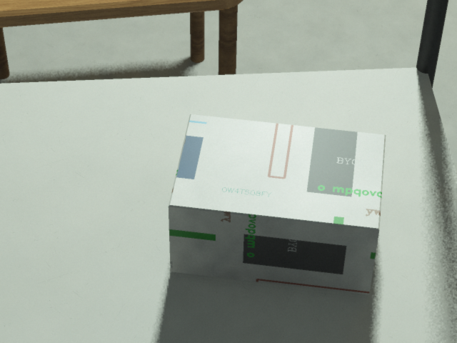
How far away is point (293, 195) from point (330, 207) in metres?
0.023

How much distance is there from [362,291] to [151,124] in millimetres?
195

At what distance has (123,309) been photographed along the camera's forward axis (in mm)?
704

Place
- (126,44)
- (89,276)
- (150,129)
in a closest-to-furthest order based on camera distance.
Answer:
(89,276), (150,129), (126,44)

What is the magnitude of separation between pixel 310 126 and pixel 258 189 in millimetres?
136

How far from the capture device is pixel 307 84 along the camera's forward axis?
2.767 feet

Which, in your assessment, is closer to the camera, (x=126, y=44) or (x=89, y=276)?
(x=89, y=276)

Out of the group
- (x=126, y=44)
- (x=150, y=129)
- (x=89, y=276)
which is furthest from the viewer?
(x=126, y=44)

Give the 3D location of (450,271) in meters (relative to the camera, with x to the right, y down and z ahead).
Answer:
(0.135, 0.060, 0.728)

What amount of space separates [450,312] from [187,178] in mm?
174

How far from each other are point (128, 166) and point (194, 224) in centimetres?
11.2

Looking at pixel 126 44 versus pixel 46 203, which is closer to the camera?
pixel 46 203

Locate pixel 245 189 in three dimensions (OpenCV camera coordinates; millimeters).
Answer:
(10, 10, 690)

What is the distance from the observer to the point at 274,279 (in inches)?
28.12

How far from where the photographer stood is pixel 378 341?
0.690 meters

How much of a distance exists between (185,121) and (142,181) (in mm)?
62

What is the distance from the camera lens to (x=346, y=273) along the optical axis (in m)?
0.701

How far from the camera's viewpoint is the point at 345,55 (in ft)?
7.796

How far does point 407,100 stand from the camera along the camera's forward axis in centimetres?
83.3

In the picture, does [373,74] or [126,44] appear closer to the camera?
[373,74]

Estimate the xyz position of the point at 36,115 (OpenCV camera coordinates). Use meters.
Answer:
(-0.131, -0.038, 0.817)

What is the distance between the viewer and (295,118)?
81.9 centimetres

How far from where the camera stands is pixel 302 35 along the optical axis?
2417 mm
